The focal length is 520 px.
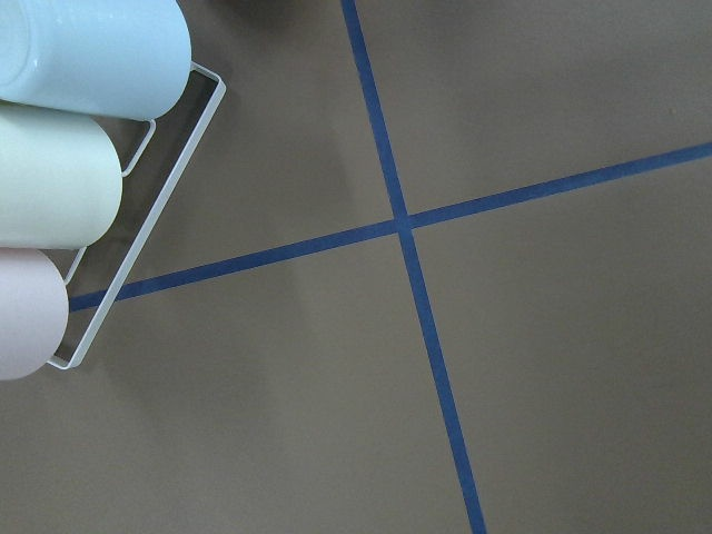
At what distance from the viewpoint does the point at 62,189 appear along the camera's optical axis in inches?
10.06

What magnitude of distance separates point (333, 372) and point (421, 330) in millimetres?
69

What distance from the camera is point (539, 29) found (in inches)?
14.76

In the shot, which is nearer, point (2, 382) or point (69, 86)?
point (69, 86)

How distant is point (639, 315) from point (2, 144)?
1.290 ft

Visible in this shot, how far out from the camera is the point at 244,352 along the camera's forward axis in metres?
0.367

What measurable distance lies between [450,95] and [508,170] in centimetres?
6.9

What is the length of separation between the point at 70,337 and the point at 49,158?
16.5 centimetres

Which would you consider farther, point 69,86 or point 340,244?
point 340,244

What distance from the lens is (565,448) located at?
0.362 meters

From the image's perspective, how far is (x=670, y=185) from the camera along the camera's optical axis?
0.369 m

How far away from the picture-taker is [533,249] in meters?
0.368

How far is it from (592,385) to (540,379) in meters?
0.037

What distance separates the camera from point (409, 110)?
1.225 feet

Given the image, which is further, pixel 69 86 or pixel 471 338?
pixel 471 338

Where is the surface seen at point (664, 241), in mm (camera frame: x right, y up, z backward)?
(219, 20, -368)

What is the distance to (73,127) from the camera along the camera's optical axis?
0.264 metres

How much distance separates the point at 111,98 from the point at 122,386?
204mm

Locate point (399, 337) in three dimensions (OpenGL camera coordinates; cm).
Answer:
(3.1, -4.8, -36.7)

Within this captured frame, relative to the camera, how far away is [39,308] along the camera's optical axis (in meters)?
0.263

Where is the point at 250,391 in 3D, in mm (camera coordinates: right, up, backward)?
(-75, -86, -366)
